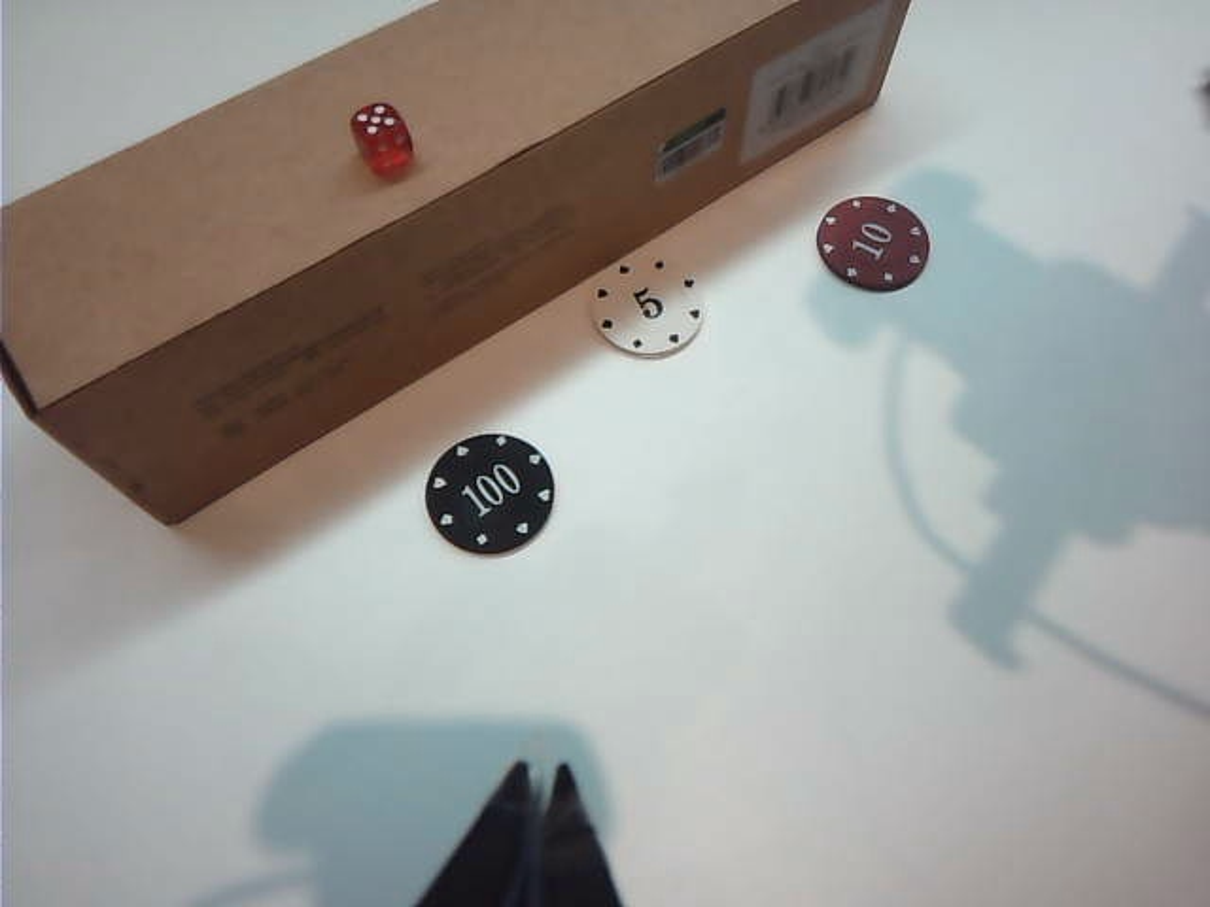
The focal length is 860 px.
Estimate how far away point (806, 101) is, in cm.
29.8
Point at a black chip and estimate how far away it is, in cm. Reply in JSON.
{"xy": [488, 492], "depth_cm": 25.8}
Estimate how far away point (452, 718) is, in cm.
23.2
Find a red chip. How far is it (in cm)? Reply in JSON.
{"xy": [870, 244], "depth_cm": 30.0}
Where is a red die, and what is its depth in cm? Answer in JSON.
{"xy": [382, 138], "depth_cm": 21.7}
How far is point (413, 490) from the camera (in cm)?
25.9
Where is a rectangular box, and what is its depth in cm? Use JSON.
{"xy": [343, 210], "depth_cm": 21.9}
